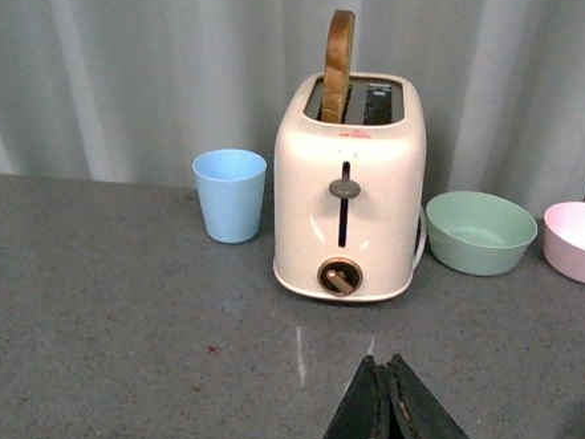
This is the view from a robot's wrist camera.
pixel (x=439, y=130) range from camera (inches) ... 25.4
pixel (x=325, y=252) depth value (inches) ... 17.9
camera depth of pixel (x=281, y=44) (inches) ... 25.0
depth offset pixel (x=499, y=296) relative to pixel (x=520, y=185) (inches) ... -5.7
